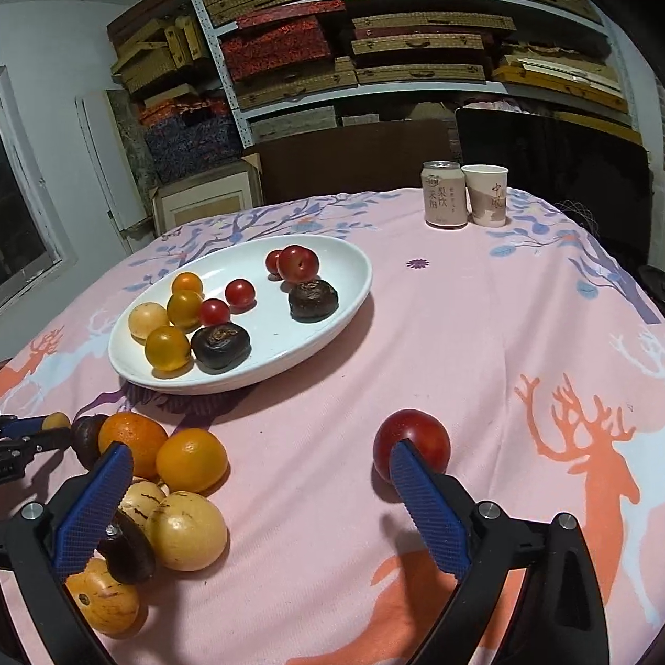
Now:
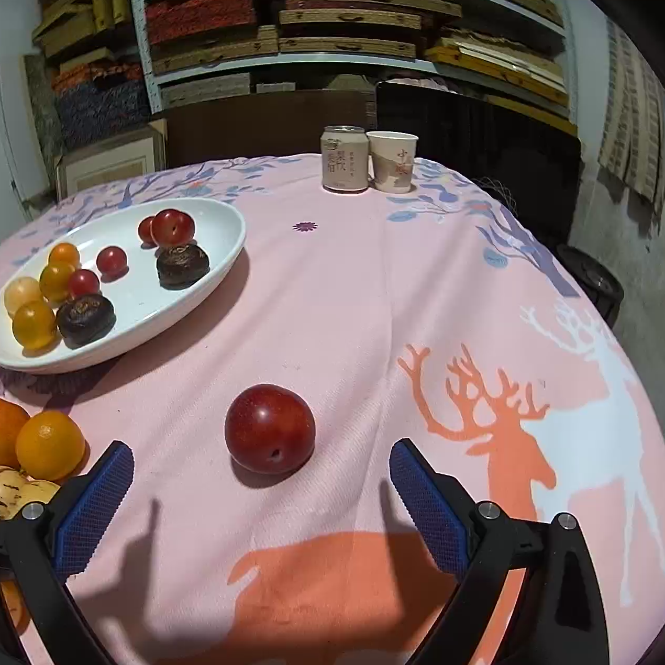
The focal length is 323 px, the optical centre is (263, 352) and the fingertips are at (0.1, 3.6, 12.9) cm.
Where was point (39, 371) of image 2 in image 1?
[176, 391]
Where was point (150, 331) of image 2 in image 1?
[292, 360]
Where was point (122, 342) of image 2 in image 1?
[266, 369]
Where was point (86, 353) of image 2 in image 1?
[230, 378]
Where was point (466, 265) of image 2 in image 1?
[564, 297]
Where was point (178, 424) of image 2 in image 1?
[322, 446]
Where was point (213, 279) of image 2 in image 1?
[349, 314]
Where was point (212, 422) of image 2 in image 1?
[353, 444]
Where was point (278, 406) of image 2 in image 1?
[423, 428]
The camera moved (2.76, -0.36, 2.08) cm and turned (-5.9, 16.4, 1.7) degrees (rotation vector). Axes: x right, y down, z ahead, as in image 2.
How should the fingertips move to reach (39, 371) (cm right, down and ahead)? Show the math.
In image 1: (176, 391)
Lens distortion: too large to triangulate
Depth by eye ≈ 17.1 cm
Right of the camera ≈ -14.4 cm
Down from the camera ≈ 1.2 cm
Offset = (right, down, depth) − fingertips = (-14.4, 1.2, 17.1) − (0.1, 3.6, 12.9) = (-14.5, -2.4, 4.2) cm
Between the fingers? no
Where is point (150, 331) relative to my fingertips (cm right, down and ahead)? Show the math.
In image 1: (292, 360)
Lens distortion: too large to triangulate
Depth by eye ≈ 18.1 cm
Right of the camera ≈ -6.6 cm
Down from the camera ≈ -1.2 cm
Offset = (right, down, depth) − fingertips = (-6.6, -1.2, 18.1) − (0.1, 3.6, 12.9) = (-6.7, -4.8, 5.2) cm
Between the fingers? no
